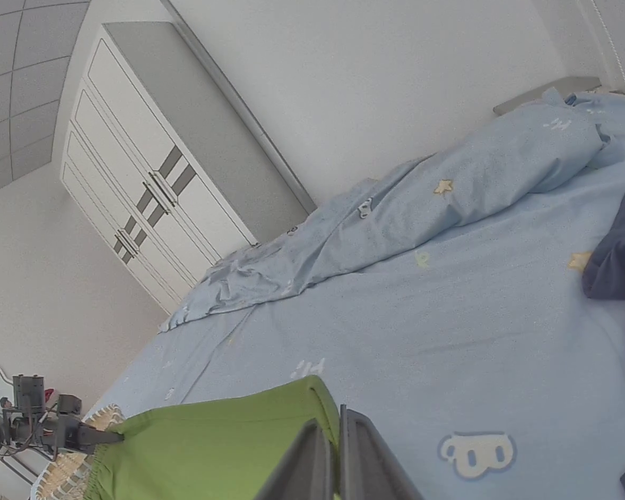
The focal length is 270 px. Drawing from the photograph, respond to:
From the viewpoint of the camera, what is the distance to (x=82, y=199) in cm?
190.7

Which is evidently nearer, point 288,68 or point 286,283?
point 286,283

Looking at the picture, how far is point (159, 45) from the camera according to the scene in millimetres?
1276

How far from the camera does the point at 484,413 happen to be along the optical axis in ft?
0.513

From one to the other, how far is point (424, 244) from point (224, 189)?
1.139 m

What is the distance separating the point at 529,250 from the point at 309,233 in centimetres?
51.6

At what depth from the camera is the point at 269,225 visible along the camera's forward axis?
1488mm

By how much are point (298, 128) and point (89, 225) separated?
2.029m

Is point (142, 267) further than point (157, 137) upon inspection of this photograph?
Yes

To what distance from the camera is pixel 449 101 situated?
1139mm

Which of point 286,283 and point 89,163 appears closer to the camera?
point 286,283

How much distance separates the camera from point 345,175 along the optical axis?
157.3 centimetres

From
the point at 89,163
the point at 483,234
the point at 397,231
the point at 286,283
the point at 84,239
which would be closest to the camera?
the point at 483,234

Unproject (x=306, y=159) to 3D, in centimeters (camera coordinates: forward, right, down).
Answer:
(161.7, -3.7, -54.4)

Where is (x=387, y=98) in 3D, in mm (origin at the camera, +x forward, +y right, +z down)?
(1260, 366, -765)

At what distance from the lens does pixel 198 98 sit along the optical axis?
139.3 centimetres

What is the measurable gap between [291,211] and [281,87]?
28.55 inches

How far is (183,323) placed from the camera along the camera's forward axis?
3.404 ft

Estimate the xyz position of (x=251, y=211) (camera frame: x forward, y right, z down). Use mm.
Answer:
(1426, -319, -202)

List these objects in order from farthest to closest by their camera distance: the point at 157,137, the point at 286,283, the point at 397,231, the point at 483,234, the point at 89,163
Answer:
the point at 89,163
the point at 157,137
the point at 286,283
the point at 397,231
the point at 483,234

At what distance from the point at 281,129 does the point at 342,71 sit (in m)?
0.483

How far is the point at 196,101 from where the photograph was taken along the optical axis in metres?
1.376

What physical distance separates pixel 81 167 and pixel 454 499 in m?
2.526
